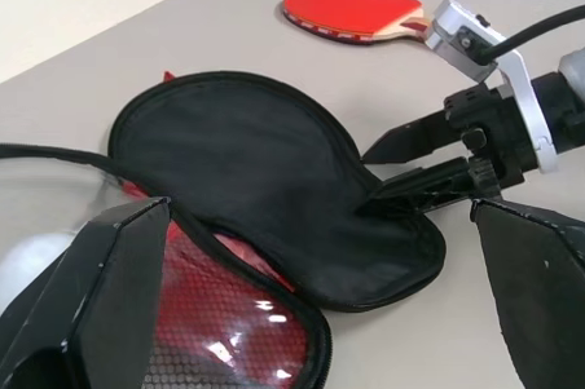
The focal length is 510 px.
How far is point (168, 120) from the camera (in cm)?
42.4
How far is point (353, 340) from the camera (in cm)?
27.8
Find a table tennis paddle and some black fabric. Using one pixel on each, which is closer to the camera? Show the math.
Table tennis paddle: at (343, 17), depth ~ 58.6 cm
Black fabric: at (237, 144), depth ~ 40.7 cm
Compare the depths: 40.7 < 58.6
Answer: black fabric
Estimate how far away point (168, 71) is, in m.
0.49
